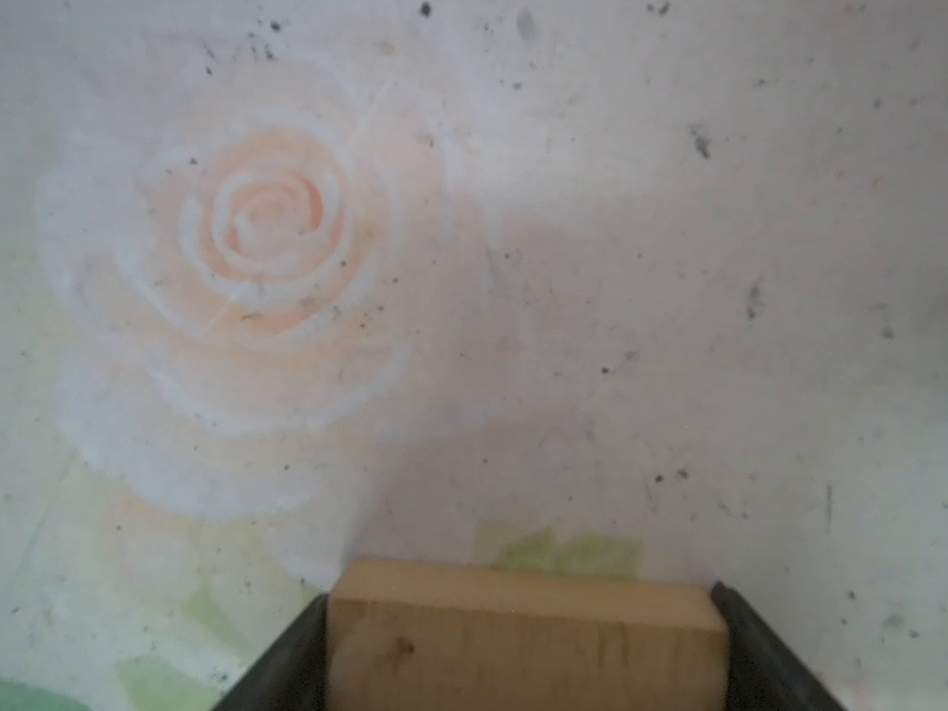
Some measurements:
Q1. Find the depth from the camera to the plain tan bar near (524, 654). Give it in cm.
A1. 8.4 cm

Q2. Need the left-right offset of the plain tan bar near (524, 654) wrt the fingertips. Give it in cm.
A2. right 0.1 cm

